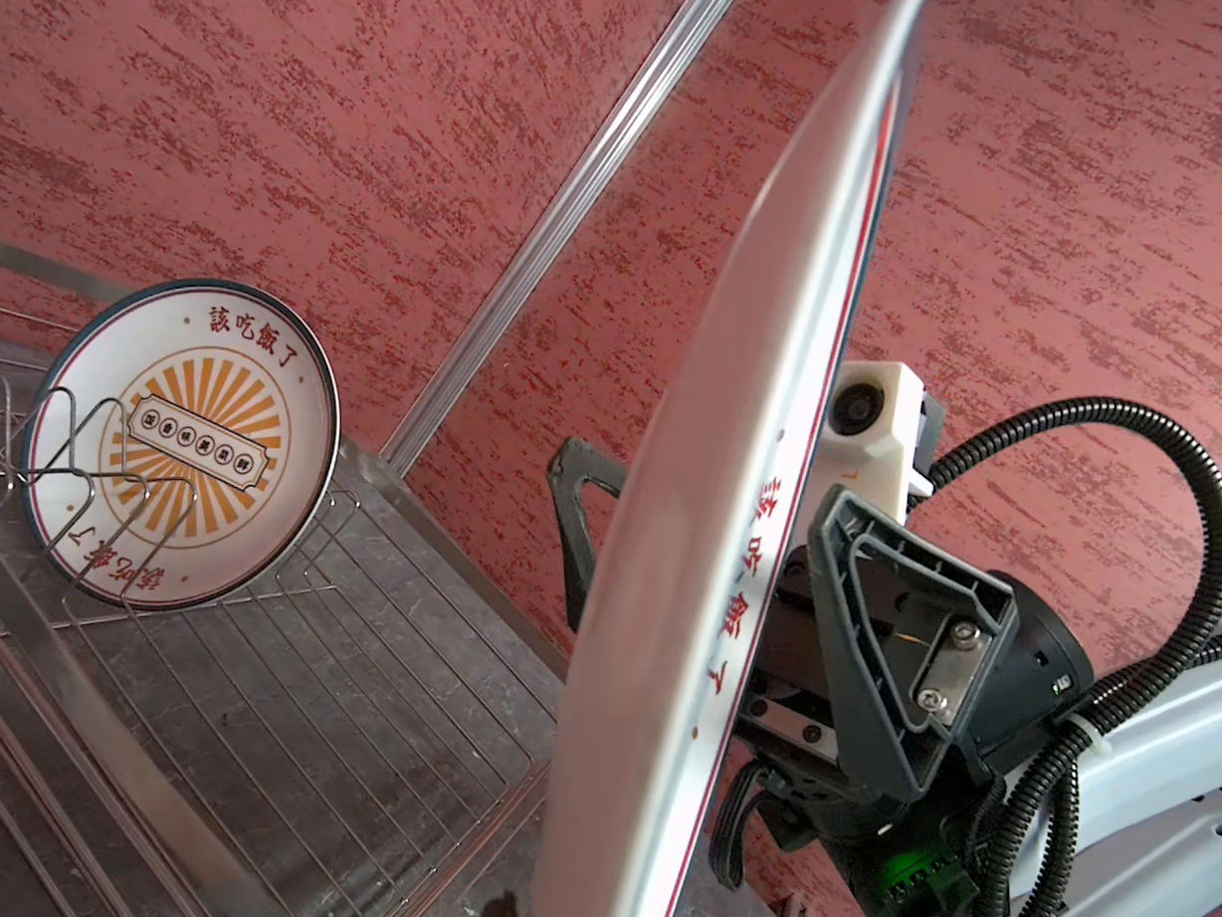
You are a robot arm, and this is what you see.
### How far does the camera sit from the red-character plate @ (x=179, y=435)? (in m)
0.374

### What's the actual width across the red-character plate @ (x=179, y=435)? (in m)
0.176

### What's the range from the camera to the dish rack? (in m)
0.358

